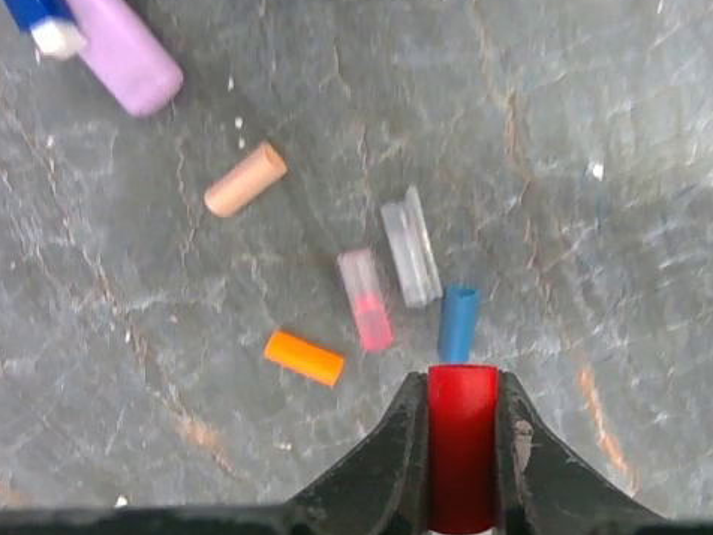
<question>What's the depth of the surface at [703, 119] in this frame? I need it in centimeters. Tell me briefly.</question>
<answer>From the viewpoint of this photo, the surface at [703, 119] is 21.6 cm away.</answer>
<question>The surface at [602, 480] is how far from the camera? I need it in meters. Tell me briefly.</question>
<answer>The camera sees the surface at [602, 480] at a depth of 0.079 m.</answer>
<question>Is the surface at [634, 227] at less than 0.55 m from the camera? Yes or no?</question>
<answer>yes</answer>
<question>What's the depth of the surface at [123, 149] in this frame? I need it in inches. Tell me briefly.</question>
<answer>The camera sees the surface at [123, 149] at a depth of 10.3 in.</answer>
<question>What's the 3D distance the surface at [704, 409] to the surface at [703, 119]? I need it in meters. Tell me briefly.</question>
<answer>The distance of the surface at [704, 409] from the surface at [703, 119] is about 0.119 m.</answer>
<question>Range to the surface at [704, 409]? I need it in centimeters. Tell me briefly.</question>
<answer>The surface at [704, 409] appears at a camera distance of 24.7 cm.</answer>
